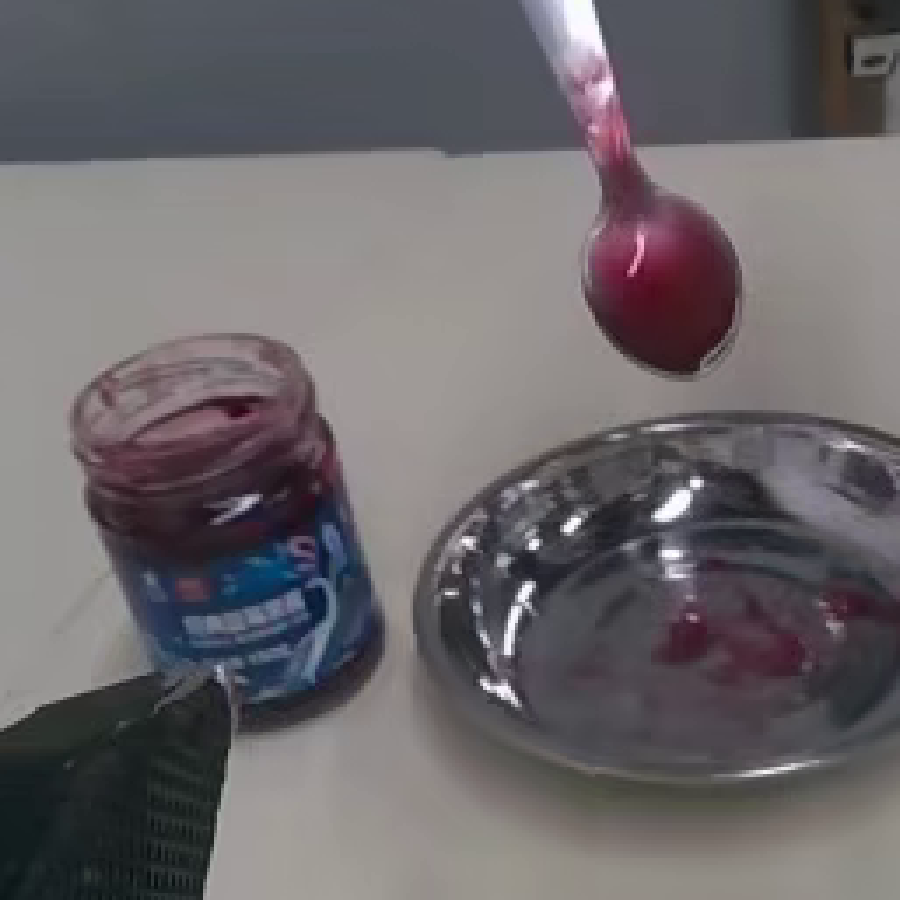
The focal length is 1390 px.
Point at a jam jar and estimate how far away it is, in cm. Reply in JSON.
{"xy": [201, 435], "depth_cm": 29.1}
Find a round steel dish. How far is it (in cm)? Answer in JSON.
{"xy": [702, 597], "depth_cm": 34.2}
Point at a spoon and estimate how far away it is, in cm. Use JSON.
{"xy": [684, 323], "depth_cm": 31.1}
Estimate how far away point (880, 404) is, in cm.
42.0
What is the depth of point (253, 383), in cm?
30.2
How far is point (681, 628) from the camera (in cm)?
33.3
